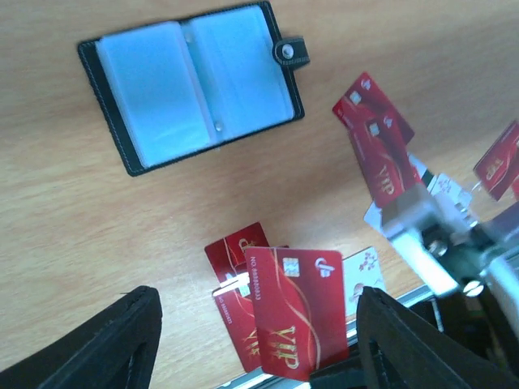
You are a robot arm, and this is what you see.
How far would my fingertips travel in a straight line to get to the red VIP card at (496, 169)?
15.2 in
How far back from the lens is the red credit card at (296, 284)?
6.7 in
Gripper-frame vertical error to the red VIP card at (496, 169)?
2.5 in down
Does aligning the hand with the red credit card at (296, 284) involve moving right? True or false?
true
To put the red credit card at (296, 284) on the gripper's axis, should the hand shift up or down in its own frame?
down
